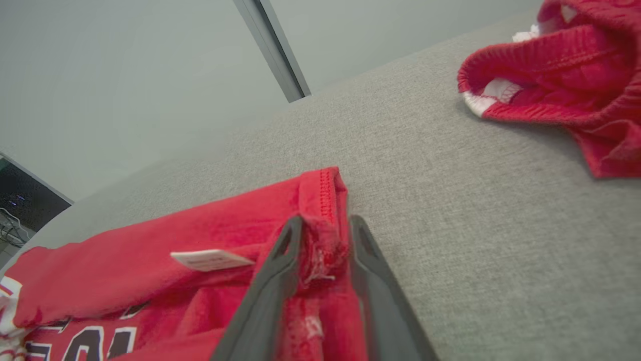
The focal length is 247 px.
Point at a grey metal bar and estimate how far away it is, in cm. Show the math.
Position in the image: (273, 50)
Endpoints: (262, 52), (286, 40)
Apparent size = sqrt((286 - 262)**2 + (52 - 40)**2) = 27 px
True size ~ 6.6 cm
Distance from the camera = focal length * true size / apparent size = 247 * 6.6 / 27 = 60.4 cm
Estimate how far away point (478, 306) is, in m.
0.090
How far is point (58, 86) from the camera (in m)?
0.647
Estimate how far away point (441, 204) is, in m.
0.122
